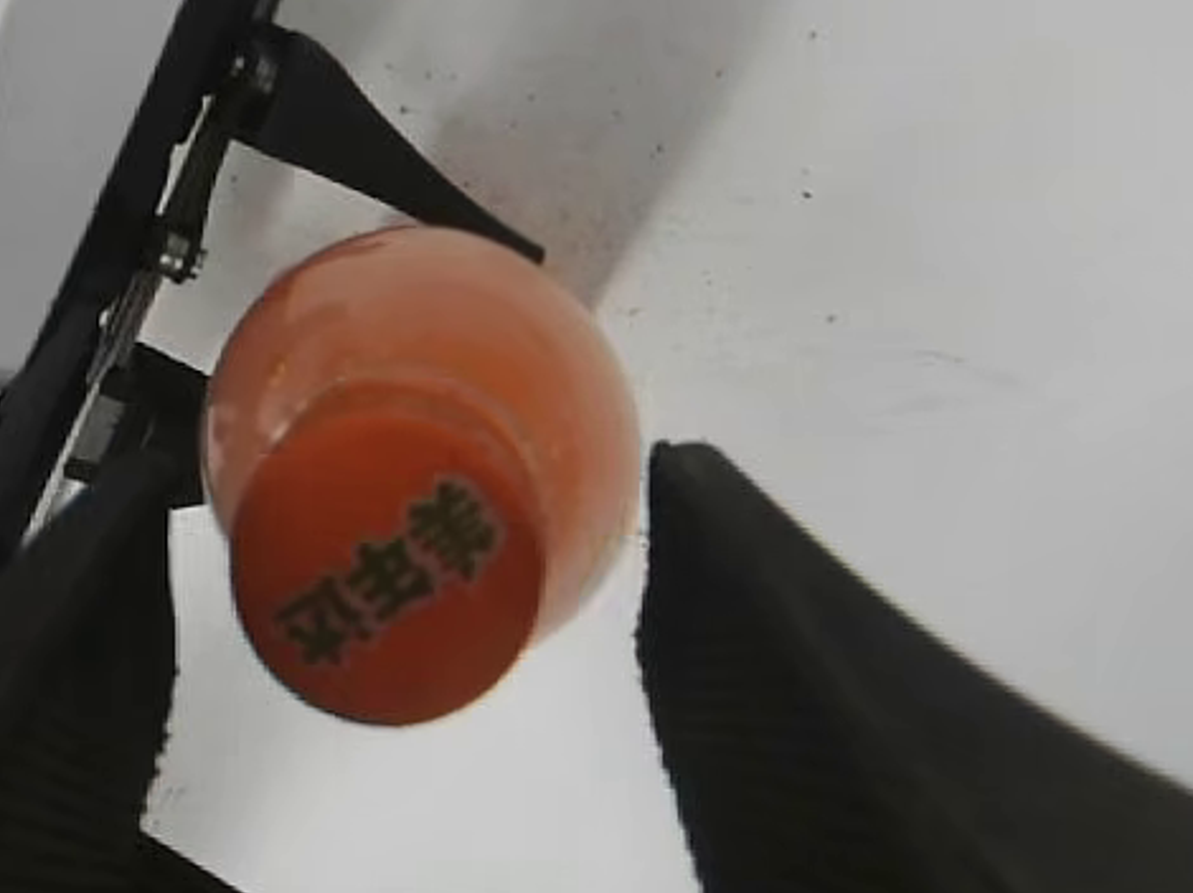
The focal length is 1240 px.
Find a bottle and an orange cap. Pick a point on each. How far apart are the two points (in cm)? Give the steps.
Bottle: pixel (425, 447), depth ≈ 11.4 cm
Orange cap: pixel (384, 534), depth ≈ 11.2 cm
Gap in the image plane ≈ 0.8 cm
Depth gap = 11.4 − 11.2 = 0.2 cm
Straight-line distance = √(gap in the image plane² + depth gap²) = √(0.8² + 0.2²) = 0.8 cm
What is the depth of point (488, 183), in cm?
34.5
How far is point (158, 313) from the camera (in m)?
0.353
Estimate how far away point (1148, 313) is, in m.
0.333
